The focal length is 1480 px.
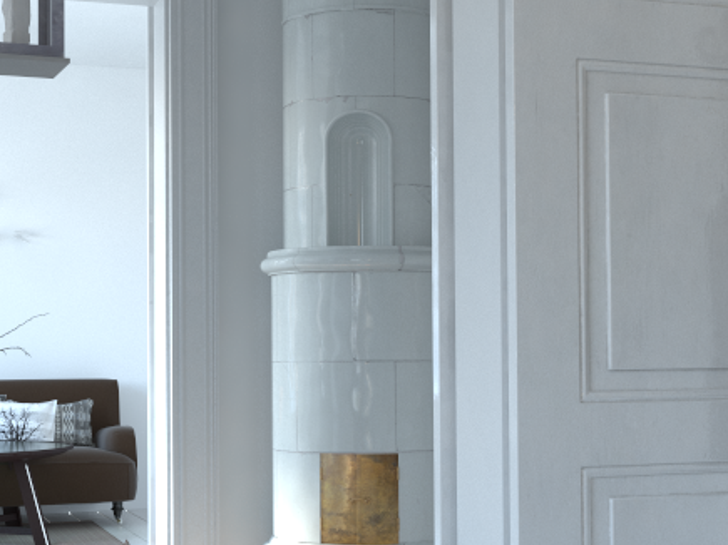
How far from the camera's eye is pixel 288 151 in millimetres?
5381

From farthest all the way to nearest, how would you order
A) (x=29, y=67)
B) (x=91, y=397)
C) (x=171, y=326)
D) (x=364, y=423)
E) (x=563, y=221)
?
(x=91, y=397) → (x=171, y=326) → (x=364, y=423) → (x=29, y=67) → (x=563, y=221)

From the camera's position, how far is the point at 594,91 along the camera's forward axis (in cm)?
263

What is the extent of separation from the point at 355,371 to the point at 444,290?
2233mm

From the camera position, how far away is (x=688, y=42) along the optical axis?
8.82 feet

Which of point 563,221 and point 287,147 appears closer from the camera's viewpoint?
point 563,221

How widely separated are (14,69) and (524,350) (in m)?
1.86

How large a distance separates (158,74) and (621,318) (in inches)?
133

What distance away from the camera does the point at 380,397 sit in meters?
5.09

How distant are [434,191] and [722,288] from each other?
0.59 meters

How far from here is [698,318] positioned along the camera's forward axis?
2.66 m

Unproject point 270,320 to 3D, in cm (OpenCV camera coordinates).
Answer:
(-35, 18, 563)

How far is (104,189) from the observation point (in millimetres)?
9447

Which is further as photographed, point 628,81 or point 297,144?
point 297,144

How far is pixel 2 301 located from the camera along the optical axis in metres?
9.20

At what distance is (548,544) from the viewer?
2.54 meters

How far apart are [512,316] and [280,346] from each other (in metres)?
2.79

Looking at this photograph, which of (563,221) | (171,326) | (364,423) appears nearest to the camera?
(563,221)

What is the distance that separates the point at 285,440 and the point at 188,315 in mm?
618

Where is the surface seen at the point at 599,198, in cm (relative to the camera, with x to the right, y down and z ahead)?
(42, -13, 262)

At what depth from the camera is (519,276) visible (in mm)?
2554

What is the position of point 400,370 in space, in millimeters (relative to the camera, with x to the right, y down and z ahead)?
(128, 338, 5112)

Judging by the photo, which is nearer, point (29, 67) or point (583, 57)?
point (583, 57)
